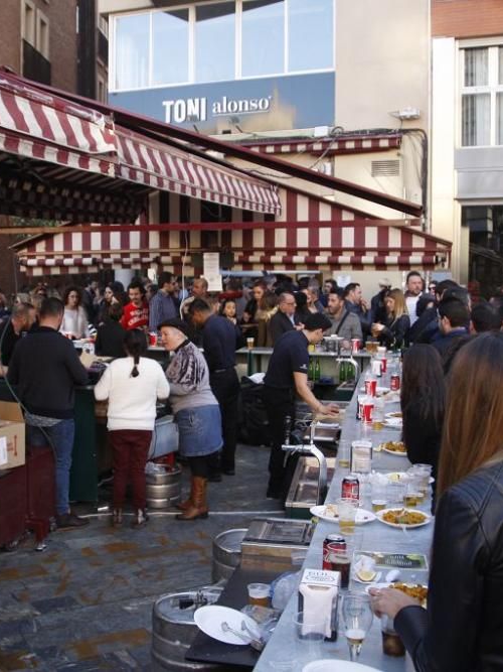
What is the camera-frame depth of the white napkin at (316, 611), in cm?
290.2
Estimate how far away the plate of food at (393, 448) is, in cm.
576.2
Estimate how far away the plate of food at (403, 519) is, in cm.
412.1
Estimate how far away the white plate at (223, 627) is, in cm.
327.9
